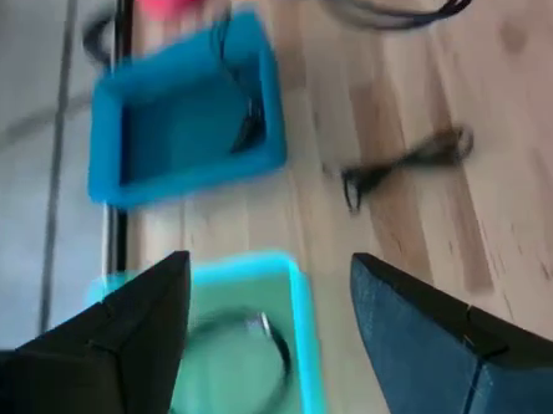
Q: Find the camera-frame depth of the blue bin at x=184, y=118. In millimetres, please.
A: Approximately 541mm.
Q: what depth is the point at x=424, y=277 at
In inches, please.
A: I'd estimate 14.7in.
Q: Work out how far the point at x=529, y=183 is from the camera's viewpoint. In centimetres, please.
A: It's roughly 36.0cm from the lens.
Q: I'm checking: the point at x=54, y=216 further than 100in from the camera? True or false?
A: false
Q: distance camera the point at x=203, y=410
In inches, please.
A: Depth: 16.5in.
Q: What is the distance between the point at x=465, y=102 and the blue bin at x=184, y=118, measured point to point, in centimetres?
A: ~33.5cm
